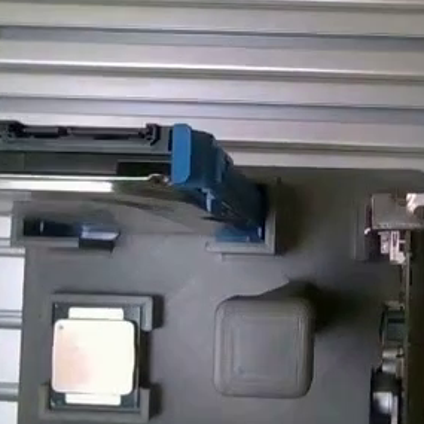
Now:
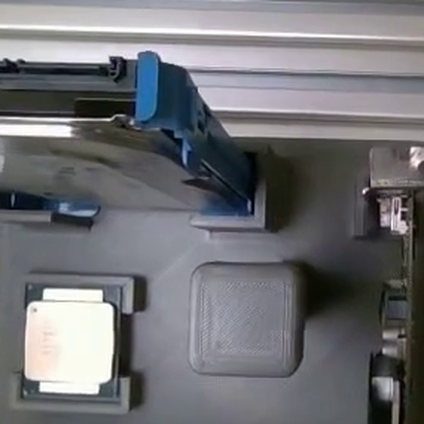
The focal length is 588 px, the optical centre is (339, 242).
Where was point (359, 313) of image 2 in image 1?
[361, 329]
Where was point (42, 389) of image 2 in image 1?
[68, 400]
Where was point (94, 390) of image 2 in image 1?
[116, 401]
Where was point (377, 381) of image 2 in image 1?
[377, 396]
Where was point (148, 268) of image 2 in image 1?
[165, 288]
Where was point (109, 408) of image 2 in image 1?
[130, 417]
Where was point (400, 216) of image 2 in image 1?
[399, 247]
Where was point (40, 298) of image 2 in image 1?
[66, 316]
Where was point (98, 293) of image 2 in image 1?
[120, 312]
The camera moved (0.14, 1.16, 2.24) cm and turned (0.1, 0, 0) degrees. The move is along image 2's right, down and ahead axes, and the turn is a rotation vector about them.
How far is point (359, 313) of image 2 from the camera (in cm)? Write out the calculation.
Same point in image 1: (361, 329)
Lens distortion: small
Without the rotation = (361, 329) rotated by (-0.1, 0, 0) degrees = (361, 330)
Shift in y = 330 - 313 = 17 px
Pixels from centre = 330 - 242 = 88 px
Depth = (focal length * move down - pixels from centre * move ahead) / shift = (588 * 1.16 - 88 * 2.24) / 17 = (682.08 - 197.12) / 17 = 484.96 / 17 = 28.5 cm
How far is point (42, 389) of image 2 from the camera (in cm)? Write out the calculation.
Same point in image 1: (68, 400)
Lens distortion: small
Without the rotation = (68, 400) rotated by (-0.1, 0, 0) degrees = (68, 401)
Shift in x = 68 - 42 = 26 px
Pixels from centre = 68 - 339 = -271 px
Depth = (focal length * move right - pixels from centre * move ahead) / shift = (588 * 0.14 - (-271) * 2.24) / 26 = (82.32 - (-607.04)) / 26 = 689.36 / 26 = 26.5 cm
